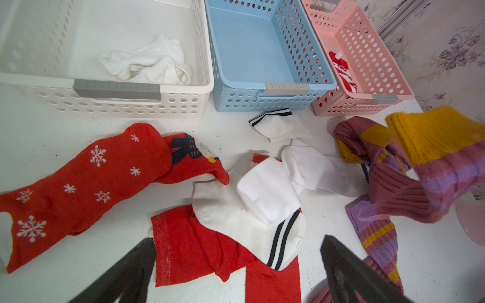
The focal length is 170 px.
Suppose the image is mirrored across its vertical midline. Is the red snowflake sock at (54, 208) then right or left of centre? right
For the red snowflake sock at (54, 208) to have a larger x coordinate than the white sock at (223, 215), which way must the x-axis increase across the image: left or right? left
